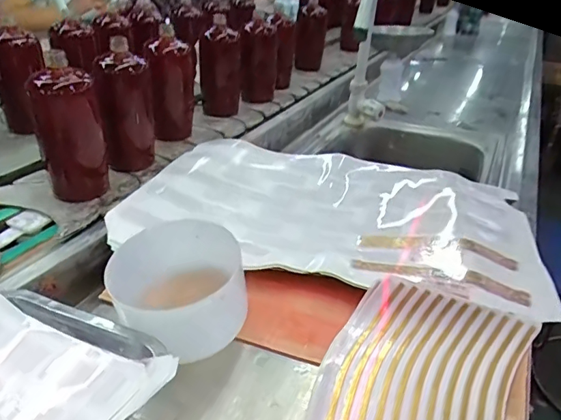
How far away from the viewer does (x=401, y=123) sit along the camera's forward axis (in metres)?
1.18

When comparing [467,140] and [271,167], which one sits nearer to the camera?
[271,167]

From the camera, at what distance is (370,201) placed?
71.3 cm

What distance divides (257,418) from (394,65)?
1271mm

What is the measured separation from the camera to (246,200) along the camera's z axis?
708 mm

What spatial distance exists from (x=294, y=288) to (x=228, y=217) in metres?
0.17

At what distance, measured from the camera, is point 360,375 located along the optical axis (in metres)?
0.43

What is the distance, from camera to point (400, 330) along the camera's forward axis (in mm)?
461

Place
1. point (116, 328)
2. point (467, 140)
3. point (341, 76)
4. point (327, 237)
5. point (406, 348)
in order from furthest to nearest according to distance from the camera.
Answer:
point (341, 76) → point (467, 140) → point (327, 237) → point (406, 348) → point (116, 328)

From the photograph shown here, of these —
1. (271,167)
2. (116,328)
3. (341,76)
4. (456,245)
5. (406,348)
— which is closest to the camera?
(116,328)

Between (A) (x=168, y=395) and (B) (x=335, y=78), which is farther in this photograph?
(B) (x=335, y=78)

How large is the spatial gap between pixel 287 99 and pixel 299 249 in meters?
0.62

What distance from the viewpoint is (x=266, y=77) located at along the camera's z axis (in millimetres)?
1147

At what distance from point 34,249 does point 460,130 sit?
0.91 m

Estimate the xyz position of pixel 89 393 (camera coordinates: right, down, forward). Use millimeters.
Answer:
(-140, 135, 354)

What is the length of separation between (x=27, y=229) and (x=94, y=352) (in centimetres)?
30.7

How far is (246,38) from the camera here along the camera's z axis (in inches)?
43.71

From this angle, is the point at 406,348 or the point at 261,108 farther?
the point at 261,108

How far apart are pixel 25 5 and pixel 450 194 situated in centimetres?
169.6

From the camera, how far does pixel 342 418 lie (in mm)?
392

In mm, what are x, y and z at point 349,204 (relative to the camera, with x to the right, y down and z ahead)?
(101, -8, 704)

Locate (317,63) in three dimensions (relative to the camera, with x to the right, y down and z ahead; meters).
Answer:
(0.113, -0.456, 1.499)

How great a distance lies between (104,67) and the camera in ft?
2.31
